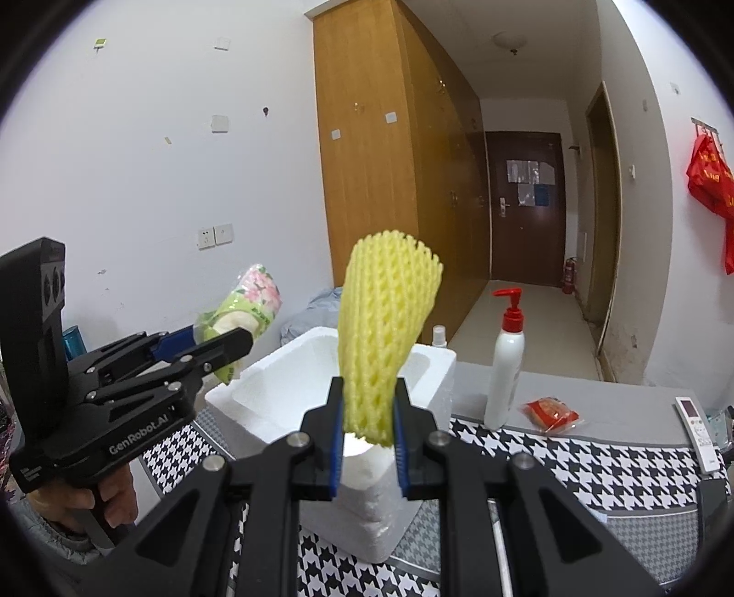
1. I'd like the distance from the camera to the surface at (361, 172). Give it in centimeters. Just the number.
140.6
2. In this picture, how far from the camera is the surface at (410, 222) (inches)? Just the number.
54.0
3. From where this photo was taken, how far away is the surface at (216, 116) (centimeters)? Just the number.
89.7
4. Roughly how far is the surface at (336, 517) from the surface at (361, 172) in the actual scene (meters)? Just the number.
1.540
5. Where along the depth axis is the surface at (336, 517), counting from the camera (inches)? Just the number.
6.7
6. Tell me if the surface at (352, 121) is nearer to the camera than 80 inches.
Yes.
